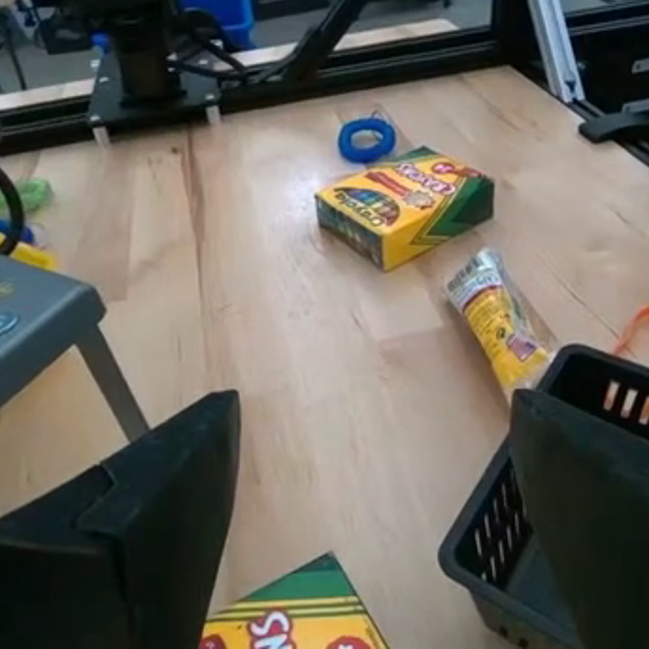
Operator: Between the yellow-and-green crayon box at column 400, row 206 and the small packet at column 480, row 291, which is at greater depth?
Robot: the yellow-and-green crayon box
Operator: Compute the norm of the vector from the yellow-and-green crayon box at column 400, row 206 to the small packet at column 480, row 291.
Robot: 9.7 cm
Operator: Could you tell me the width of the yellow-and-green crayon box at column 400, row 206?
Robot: 10.2 cm
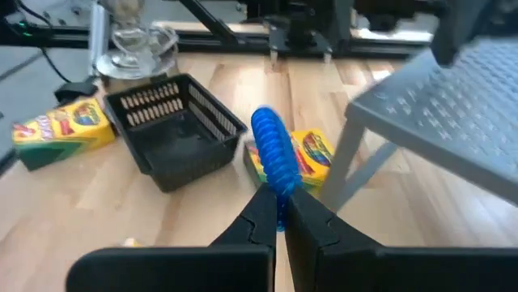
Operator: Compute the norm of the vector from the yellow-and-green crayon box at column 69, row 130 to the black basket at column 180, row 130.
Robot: 12.8 cm
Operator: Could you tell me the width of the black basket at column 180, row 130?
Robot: 11.2 cm
